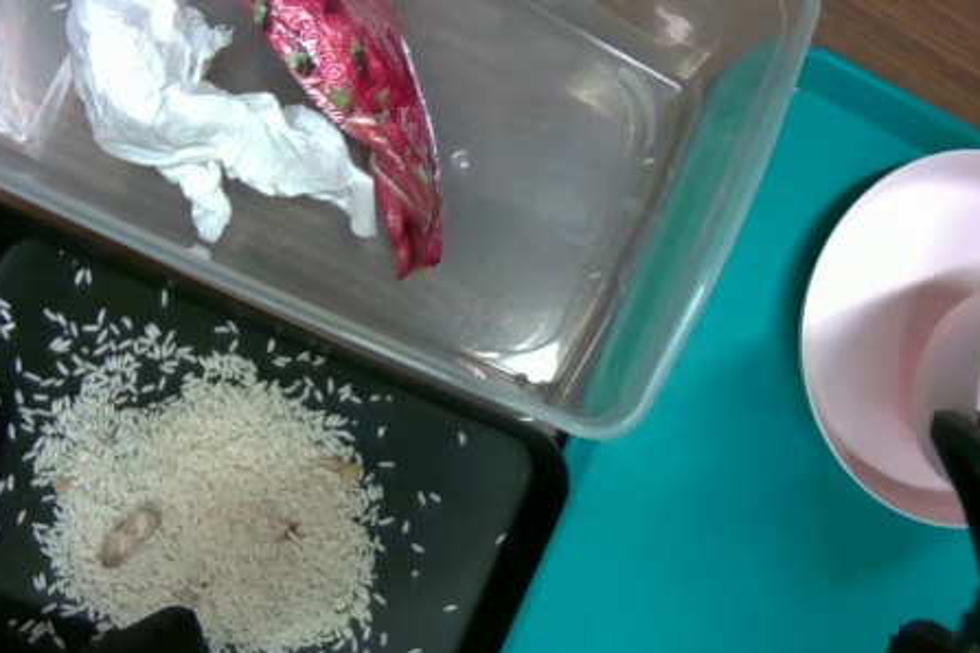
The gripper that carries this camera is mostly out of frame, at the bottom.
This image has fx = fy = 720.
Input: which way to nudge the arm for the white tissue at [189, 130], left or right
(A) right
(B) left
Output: B
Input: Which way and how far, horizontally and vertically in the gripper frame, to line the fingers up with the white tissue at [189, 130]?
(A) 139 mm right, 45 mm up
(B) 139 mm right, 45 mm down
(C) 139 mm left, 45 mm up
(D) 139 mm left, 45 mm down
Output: C
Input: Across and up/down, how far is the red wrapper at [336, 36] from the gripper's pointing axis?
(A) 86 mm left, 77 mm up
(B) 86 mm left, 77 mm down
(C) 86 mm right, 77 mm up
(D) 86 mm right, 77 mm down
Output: A
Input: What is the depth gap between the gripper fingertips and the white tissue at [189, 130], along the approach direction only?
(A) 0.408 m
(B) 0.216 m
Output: B
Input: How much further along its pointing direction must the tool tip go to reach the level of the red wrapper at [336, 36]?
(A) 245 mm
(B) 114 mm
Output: A
